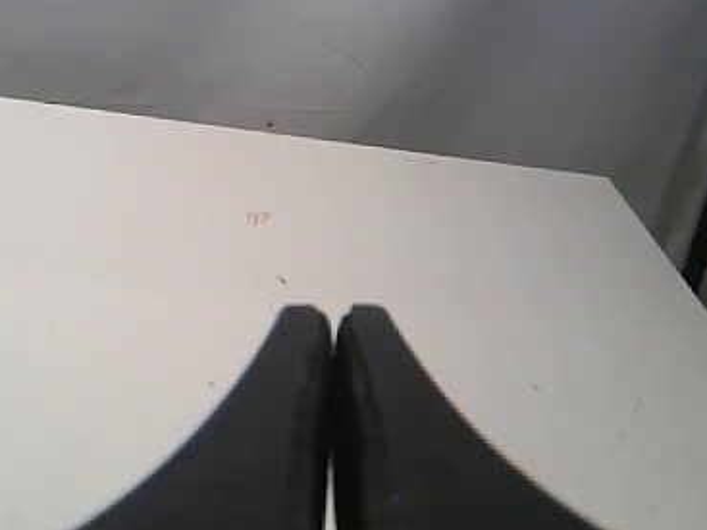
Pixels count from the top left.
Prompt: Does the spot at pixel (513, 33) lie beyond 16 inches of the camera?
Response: Yes

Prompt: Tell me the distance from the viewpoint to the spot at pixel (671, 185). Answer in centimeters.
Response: 110.9 centimeters

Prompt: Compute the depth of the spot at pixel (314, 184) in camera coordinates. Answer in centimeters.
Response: 64.7 centimeters

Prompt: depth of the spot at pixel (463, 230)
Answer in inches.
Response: 24.9 inches

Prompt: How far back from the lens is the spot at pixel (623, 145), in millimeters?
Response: 1076 millimeters

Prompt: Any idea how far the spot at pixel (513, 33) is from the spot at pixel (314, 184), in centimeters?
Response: 43.0 centimeters

